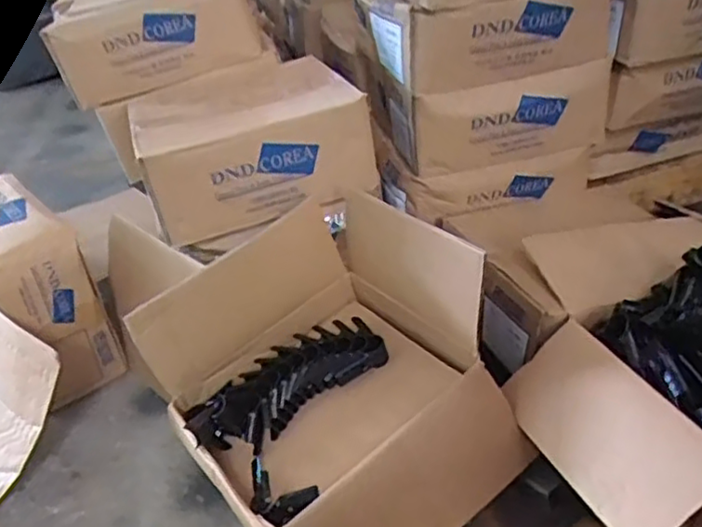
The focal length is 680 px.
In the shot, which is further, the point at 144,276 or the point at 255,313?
the point at 144,276

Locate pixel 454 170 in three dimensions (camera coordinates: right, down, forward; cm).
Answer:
(16.0, -14.3, 105.3)

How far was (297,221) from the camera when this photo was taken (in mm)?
961

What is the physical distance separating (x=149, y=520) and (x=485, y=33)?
81.2 centimetres

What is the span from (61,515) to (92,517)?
1.71 inches

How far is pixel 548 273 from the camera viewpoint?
96.4 cm

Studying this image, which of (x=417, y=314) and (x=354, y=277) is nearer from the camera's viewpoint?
(x=417, y=314)

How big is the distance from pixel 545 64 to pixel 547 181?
18.5 centimetres

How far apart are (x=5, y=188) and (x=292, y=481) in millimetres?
722

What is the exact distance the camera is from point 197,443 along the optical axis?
32.56 inches

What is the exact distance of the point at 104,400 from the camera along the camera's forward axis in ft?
3.647

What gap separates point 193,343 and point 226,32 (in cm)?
56.4

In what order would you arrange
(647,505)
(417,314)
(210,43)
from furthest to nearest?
(210,43)
(417,314)
(647,505)

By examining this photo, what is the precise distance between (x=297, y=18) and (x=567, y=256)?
99.1 cm

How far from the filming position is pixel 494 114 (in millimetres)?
1029

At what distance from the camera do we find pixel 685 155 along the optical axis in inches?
49.29

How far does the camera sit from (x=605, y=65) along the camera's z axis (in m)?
1.041

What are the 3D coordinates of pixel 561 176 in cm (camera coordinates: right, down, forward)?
(34.2, -14.1, 110.8)

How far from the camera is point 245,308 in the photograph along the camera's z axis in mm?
957

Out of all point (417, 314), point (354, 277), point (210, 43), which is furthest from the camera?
point (210, 43)

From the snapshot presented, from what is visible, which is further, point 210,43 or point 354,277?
point 210,43

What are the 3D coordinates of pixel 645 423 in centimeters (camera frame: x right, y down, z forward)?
(31.1, 16.8, 71.1)

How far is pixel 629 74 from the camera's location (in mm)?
1099
